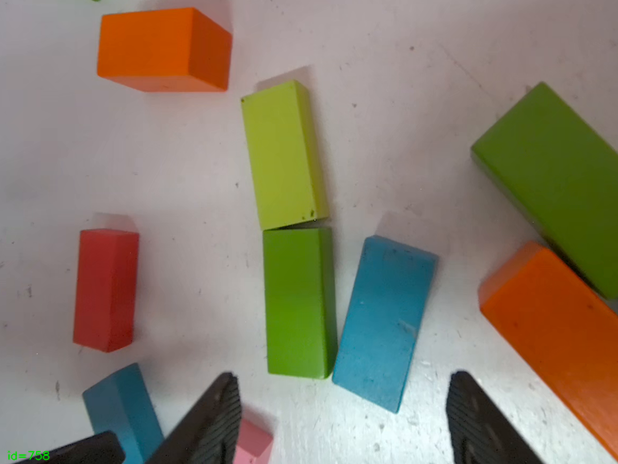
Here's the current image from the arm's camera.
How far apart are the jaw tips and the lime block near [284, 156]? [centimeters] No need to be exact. 10
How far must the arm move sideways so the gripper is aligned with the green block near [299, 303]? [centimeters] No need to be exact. left by 2
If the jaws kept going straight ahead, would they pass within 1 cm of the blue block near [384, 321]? no
